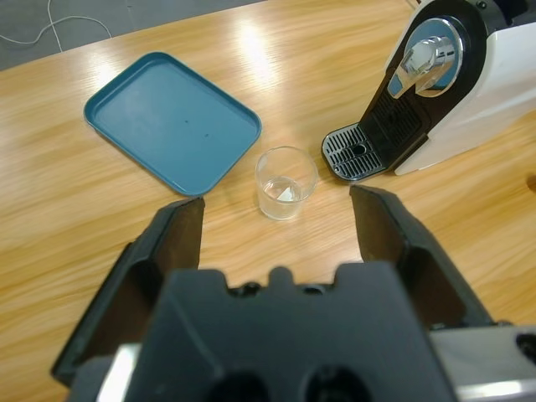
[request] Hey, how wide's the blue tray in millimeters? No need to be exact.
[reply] Around 173mm
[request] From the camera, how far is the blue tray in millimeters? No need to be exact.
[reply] Around 384mm
